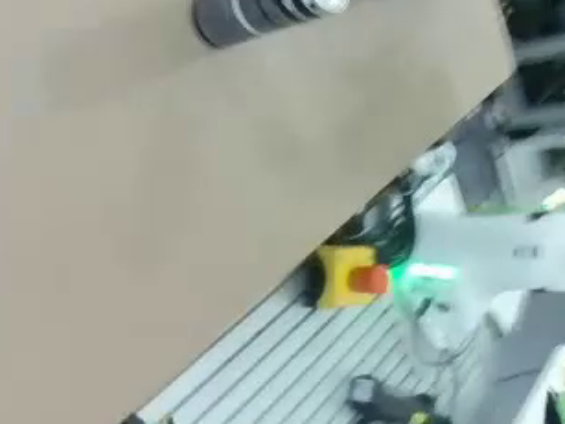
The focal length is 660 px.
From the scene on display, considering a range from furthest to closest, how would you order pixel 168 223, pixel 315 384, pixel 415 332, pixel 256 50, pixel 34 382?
pixel 415 332 → pixel 315 384 → pixel 256 50 → pixel 168 223 → pixel 34 382

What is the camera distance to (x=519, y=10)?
113.95 inches

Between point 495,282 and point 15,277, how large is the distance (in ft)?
2.214

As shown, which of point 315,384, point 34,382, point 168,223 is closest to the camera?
point 34,382

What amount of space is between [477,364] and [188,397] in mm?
635

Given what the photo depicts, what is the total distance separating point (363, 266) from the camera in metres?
0.846

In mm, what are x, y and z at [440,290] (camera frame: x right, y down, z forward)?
(234, 116, 961)

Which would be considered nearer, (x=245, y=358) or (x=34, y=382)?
(x=34, y=382)

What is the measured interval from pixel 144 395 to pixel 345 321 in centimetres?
43.4

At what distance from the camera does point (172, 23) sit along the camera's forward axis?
557 mm

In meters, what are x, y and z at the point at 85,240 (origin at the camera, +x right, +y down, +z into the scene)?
(-0.151, 0.021, 0.494)

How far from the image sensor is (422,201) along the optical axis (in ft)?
3.349

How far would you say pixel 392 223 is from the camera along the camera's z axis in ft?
3.188

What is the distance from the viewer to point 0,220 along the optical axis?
0.447 meters

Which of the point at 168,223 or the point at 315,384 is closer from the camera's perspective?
the point at 168,223

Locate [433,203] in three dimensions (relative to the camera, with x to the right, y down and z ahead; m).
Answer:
(0.240, -0.014, 1.041)

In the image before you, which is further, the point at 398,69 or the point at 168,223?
the point at 398,69

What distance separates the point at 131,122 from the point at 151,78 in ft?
0.144

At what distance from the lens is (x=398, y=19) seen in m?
0.787

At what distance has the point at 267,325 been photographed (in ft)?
2.660

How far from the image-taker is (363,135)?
2.403 feet

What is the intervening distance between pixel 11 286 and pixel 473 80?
70.0cm

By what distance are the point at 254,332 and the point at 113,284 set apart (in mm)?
314
